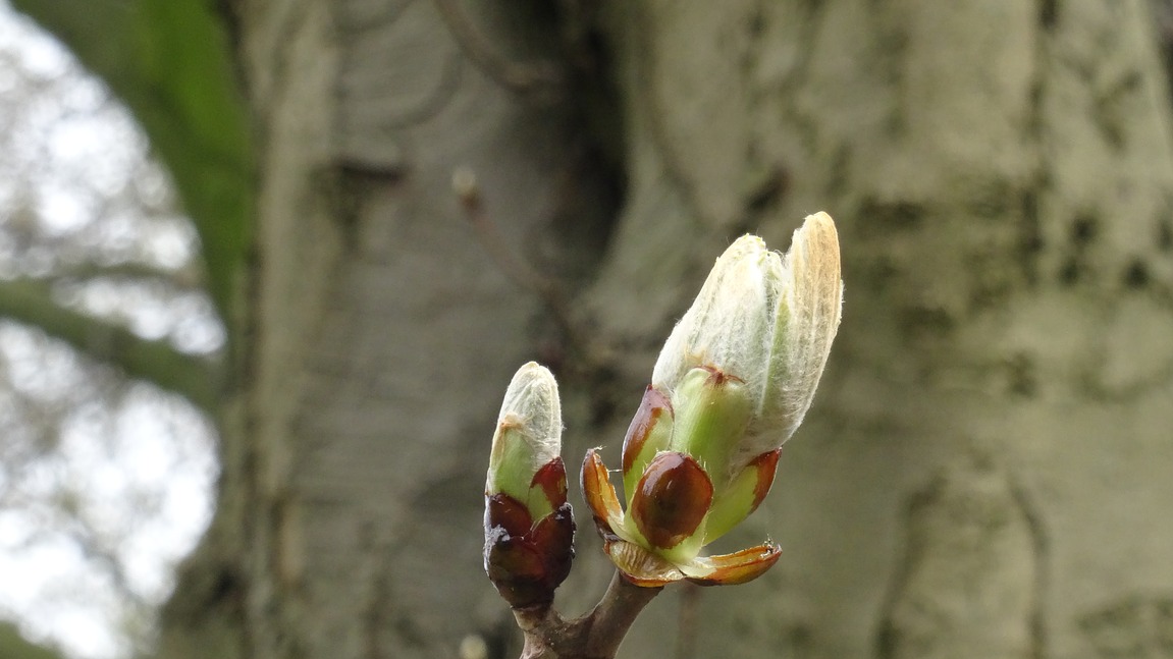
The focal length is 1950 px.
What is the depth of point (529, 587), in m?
0.227
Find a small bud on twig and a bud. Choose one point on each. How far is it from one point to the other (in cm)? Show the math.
Small bud on twig: pixel (527, 493), depth ≈ 22.8 cm
Bud: pixel (721, 409), depth ≈ 21.6 cm
Gap in the image plane ≈ 2.3 cm
Depth gap = 22.8 - 21.6 = 1.2 cm
Distance = √(gap in the image plane² + depth gap²) = √(2.3² + 1.2²) = 2.6 cm
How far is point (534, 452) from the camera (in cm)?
22.7
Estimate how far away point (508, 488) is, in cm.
22.8
